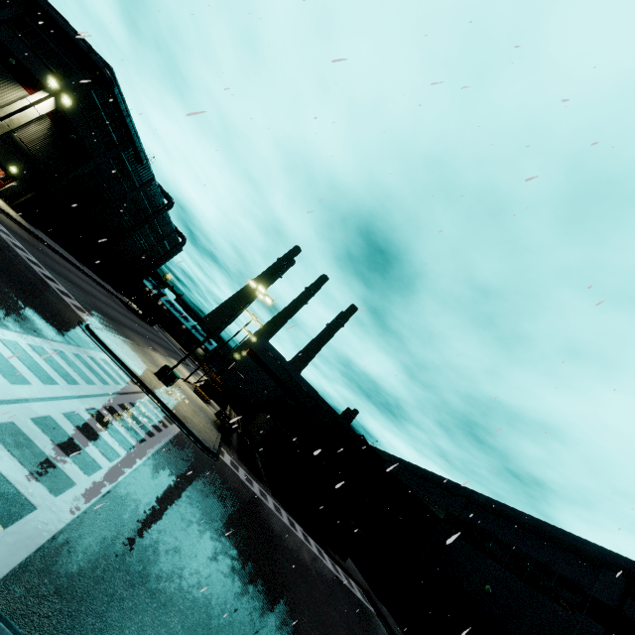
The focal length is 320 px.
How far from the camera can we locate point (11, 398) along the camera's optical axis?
7.24 metres

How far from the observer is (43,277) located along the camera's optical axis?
19.9 metres

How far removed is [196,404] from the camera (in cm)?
2812

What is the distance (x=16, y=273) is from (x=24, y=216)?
26032 millimetres

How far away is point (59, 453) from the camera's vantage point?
23.1ft

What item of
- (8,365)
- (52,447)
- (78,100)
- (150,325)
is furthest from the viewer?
(150,325)

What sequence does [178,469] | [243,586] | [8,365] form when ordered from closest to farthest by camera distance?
[8,365] → [243,586] → [178,469]

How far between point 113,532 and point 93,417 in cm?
466

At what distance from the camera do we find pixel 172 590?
648 centimetres

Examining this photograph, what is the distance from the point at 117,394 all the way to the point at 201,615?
31.8ft

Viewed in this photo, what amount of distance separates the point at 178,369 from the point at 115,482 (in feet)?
106

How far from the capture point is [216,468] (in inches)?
674

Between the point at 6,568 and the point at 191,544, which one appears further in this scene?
the point at 191,544

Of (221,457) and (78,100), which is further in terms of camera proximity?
(78,100)

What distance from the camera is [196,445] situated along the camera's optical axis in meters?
17.5

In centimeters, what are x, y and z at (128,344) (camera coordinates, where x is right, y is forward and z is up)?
(-1412, 2372, -204)

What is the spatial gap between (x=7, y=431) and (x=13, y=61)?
37.2 metres

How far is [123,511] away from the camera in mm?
7285

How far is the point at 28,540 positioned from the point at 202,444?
13875 millimetres

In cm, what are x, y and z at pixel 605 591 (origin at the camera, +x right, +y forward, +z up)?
(1399, 1541, -1331)

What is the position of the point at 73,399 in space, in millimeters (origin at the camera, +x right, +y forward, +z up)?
(-7510, 9789, -2524)

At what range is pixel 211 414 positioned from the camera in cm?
3094

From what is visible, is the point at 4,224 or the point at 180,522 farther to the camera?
the point at 4,224
